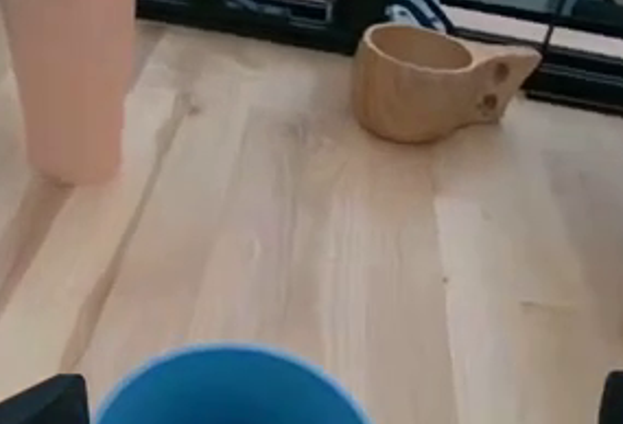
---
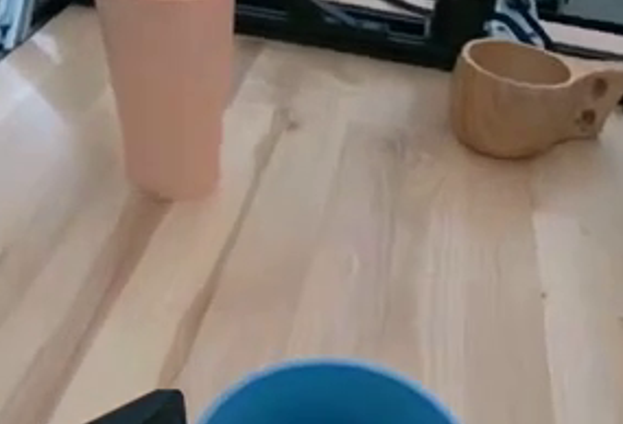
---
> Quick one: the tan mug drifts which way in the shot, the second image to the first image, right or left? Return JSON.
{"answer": "left"}
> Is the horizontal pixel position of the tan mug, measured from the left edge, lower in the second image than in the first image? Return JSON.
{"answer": "no"}
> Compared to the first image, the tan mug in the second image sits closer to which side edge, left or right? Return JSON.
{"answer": "right"}
